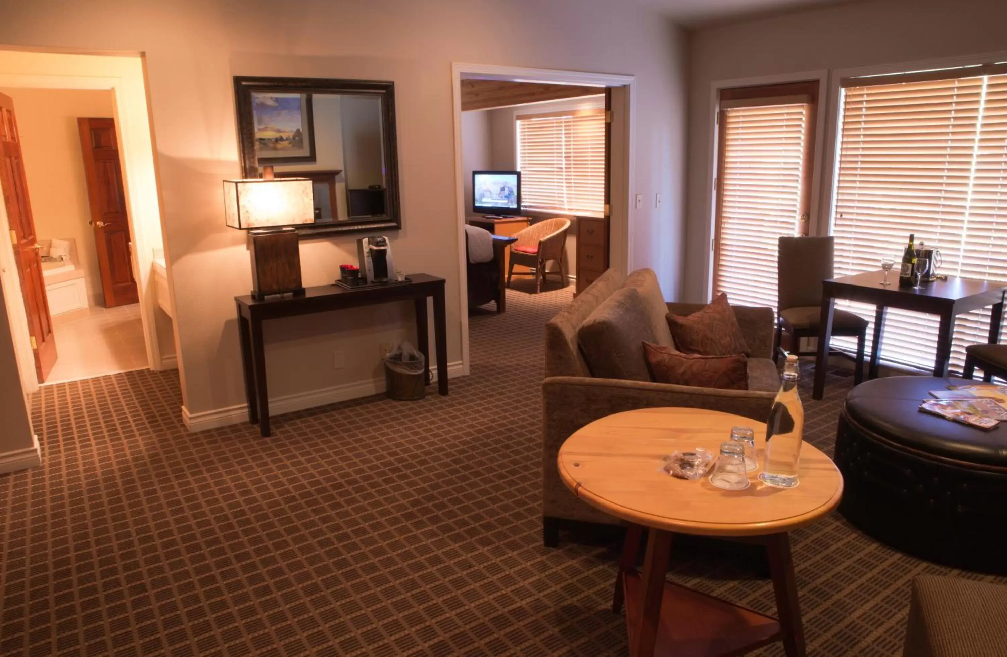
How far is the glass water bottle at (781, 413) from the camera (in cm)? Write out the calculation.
Endpoints: (791, 354), (777, 487)
Actual size ≈ 36.6 cm
Apparent size = √((791 − 777)² + (487 − 354)²) = 134 px
Focal length ≈ 690 px
Depth = focal length × actual size ÷ apparent size = 690 × 36.6 ÷ 134 = 188.5 cm
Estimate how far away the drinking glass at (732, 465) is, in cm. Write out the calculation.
Endpoints: (729, 440), (729, 490)
Actual size ≈ 13.5 cm
Apparent size = 490 − 440 = 50 px
Depth = focal length × actual size ÷ apparent size = 690 × 13.5 ÷ 50 = 186.3 cm
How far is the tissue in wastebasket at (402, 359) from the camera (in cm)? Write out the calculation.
Endpoints: (384, 357), (424, 357)
Actual size ≈ 26.4 cm
Apparent size = 424 − 384 = 40 px
Depth = focal length × actual size ÷ apparent size = 690 × 26.4 ÷ 40 = 455.4 cm
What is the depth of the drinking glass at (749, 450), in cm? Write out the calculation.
Endpoints: (741, 426), (746, 471)
Actual size ≈ 12.8 cm
Apparent size = √((746 − 741)² + (471 − 426)²) = 45 px
Depth = focal length × actual size ÷ apparent size = 690 × 12.8 ÷ 45 = 196.3 cm
